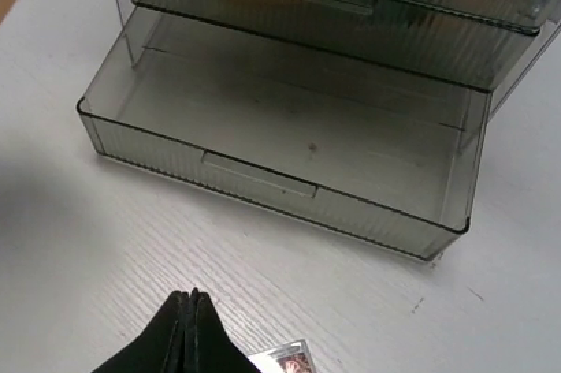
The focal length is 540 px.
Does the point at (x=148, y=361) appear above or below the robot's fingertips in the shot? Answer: The point at (x=148, y=361) appears below the robot's fingertips in the shot.
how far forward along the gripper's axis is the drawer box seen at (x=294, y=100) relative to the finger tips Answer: 9.8 inches from the fingertips.
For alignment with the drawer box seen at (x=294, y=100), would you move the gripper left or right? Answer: Should be right.
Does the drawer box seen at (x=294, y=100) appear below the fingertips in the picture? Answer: No.
